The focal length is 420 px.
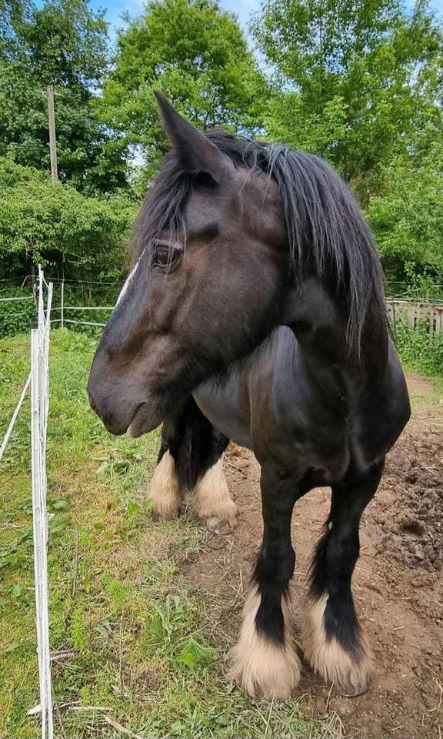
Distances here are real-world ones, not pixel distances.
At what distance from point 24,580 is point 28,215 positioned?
10402mm

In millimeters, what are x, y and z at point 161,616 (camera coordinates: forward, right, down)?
(2184, -318, 1297)

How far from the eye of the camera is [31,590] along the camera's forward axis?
7.79ft

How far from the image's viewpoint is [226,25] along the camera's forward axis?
58.5ft

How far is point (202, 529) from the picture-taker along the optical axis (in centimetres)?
308

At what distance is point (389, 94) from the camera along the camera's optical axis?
37.9ft

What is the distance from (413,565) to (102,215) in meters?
10.9

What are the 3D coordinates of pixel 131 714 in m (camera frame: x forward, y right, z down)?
(1.73, -0.38, 1.44)

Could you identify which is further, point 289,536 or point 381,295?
point 289,536

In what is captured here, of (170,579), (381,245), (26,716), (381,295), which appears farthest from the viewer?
(381,245)

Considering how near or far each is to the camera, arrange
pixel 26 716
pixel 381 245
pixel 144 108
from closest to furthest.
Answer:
pixel 26 716 < pixel 381 245 < pixel 144 108

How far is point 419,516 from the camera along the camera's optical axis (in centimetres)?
303

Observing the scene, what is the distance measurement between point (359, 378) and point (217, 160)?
0.82 meters

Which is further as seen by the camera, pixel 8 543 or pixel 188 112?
pixel 188 112

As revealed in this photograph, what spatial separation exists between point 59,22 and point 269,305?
895 inches

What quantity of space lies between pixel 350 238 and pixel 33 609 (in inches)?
95.5

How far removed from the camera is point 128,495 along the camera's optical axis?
3443 mm

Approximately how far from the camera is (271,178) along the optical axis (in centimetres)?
112

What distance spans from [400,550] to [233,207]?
2.57 metres

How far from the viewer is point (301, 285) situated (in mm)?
1169

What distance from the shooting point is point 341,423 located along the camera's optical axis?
1495 millimetres

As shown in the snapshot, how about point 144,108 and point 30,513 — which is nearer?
point 30,513

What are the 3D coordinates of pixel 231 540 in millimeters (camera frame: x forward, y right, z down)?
(2938, 68, 1211)
